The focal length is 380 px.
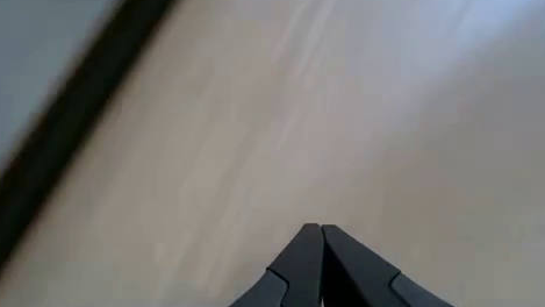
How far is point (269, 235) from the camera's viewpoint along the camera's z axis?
18.7 centimetres

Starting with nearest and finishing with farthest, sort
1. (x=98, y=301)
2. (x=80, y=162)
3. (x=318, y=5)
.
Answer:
(x=98, y=301)
(x=80, y=162)
(x=318, y=5)

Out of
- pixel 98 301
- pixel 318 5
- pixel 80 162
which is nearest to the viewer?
pixel 98 301

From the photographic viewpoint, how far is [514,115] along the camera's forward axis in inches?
8.39

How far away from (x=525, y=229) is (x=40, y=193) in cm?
25.1

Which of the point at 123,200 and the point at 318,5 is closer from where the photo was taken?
the point at 123,200

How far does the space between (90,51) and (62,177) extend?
0.068 meters

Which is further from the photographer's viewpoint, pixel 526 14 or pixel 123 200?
pixel 526 14

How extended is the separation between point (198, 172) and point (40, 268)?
88 millimetres

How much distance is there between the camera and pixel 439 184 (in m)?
0.199

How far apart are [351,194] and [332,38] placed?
0.092 metres

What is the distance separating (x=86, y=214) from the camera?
0.613 feet

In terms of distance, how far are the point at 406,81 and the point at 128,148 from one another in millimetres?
157

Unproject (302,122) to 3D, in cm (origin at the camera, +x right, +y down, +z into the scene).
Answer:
(1.6, -1.6, 20.6)

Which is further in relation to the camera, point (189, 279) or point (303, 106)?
point (303, 106)

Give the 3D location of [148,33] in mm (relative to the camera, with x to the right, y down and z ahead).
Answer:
(-71, -68, 219)

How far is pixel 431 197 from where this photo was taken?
0.645 feet

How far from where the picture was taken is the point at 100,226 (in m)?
0.185

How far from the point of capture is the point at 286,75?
215 mm

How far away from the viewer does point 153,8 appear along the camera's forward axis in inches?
8.79

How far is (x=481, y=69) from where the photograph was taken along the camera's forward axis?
0.725 ft

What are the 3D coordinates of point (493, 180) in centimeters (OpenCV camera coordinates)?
(11.9, 1.5, 20.1)

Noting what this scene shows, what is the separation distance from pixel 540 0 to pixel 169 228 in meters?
0.261
